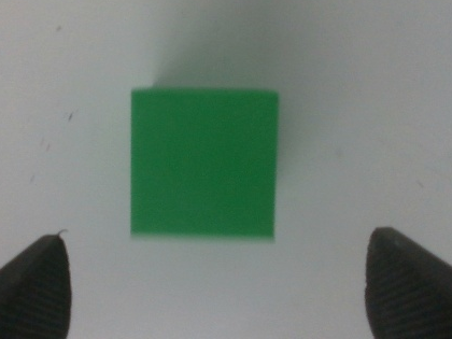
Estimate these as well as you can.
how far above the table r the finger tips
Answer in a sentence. I'd estimate 9.5 centimeters.
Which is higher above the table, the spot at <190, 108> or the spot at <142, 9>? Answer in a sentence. The spot at <190, 108> is higher.
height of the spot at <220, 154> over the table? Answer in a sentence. It's 5.2 centimeters up.
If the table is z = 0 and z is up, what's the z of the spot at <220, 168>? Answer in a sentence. It's 5.2 centimeters up.
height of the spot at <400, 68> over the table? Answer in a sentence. Its height is 0.0 centimeters.
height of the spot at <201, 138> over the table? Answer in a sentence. Its height is 5.2 centimeters.
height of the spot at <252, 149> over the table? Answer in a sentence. It's 5.2 centimeters up.
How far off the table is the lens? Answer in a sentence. It's 20.9 centimeters up.
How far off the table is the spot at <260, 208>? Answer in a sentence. Its height is 5.3 centimeters.
